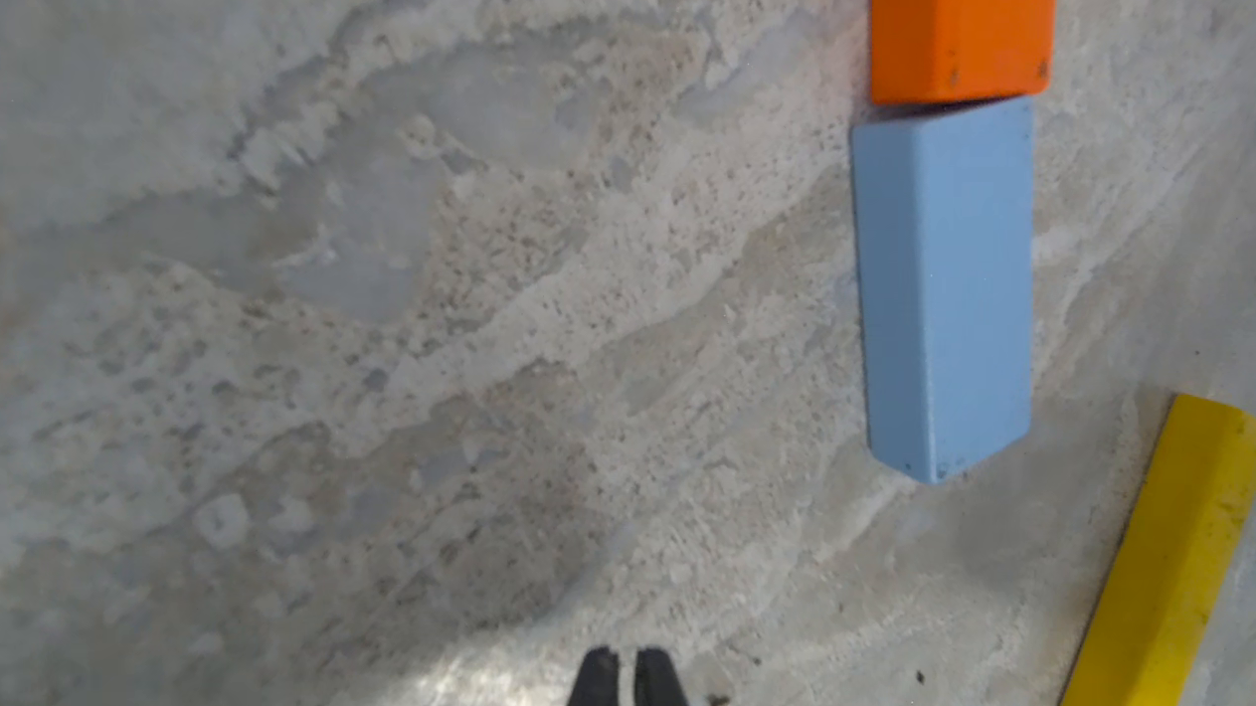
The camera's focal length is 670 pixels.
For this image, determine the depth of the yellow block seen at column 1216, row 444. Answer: ~17.4cm
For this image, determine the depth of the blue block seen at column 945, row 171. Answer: ~10.8cm
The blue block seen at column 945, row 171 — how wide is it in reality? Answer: ~3.2cm
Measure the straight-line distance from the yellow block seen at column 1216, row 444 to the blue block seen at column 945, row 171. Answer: ~13.4cm
